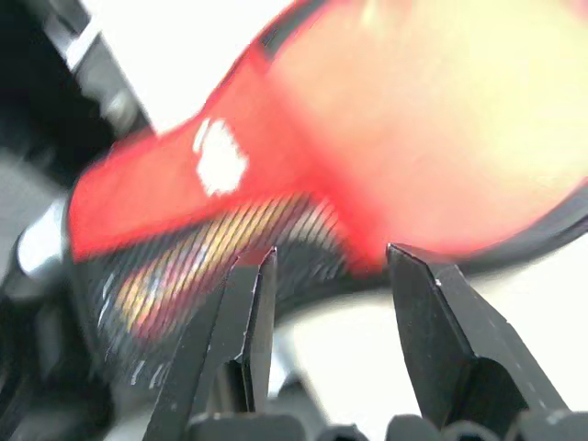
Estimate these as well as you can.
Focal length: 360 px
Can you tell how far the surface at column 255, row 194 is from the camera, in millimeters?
182 millimeters

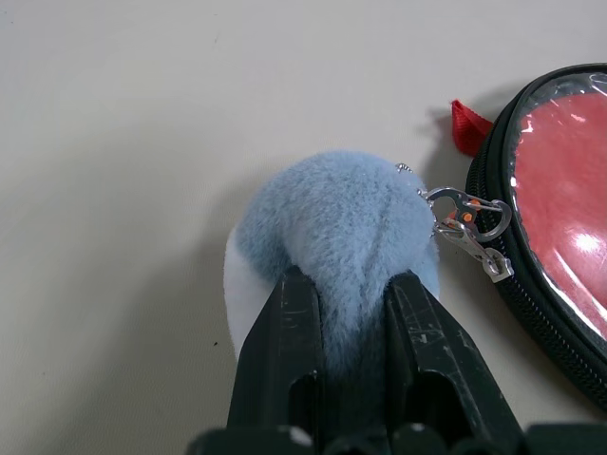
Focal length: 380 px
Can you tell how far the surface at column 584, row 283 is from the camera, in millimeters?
130 millimeters

